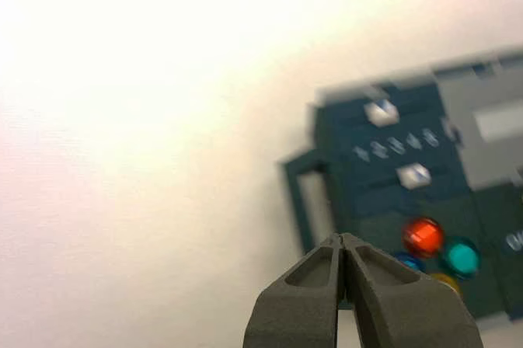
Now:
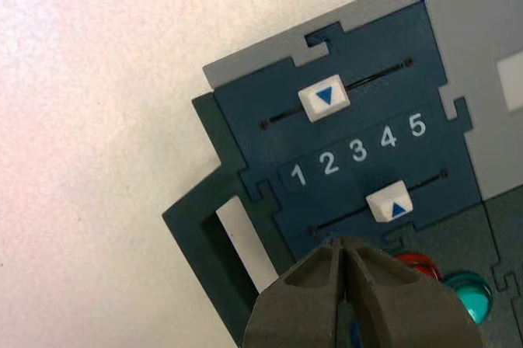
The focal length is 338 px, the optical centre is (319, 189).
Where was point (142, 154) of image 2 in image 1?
[248, 161]
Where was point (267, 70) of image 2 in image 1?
[354, 99]
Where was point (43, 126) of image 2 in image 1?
[194, 134]
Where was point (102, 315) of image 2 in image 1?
[180, 274]
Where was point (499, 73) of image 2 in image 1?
[477, 120]
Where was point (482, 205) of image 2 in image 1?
[471, 194]
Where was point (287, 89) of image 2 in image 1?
[363, 109]
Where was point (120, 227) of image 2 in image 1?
[217, 207]
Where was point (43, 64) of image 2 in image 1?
[208, 101]
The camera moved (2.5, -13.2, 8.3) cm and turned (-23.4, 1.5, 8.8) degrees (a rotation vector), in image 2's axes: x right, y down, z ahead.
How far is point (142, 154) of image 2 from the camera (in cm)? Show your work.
Same point in image 1: (248, 161)
Lens distortion: small
With the camera's turn undone = (248, 161) rotated by (23.4, -1.5, -8.8) degrees = (214, 23)
Shift in y = 23 - 154 = -131 px
Pixels from centre = 23 - 189 = -166 px
Depth = (focal length × move down - pixels from centre × move ahead) / shift = (338 × (-13.2) - (-166) × 8.3) / (-131) = (-4461.6 - (-1377.8)) / (-131) = -3083.8 / (-131) = 23.5 cm
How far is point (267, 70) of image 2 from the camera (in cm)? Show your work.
Same point in image 1: (354, 99)
Lens distortion: small
With the camera's turn undone = (354, 99) rotated by (23.4, -1.5, -8.8) degrees = (322, -82)
Shift in y = -82 - 70 = -152 px
Pixels from centre = -82 - 189 = -271 px
Depth = (focal length × move down - pixels from centre × move ahead) / shift = (338 × (-13.2) - (-271) × 8.3) / (-152) = (-4461.6 - (-2249.3)) / (-152) = -2212.3 / (-152) = 14.6 cm
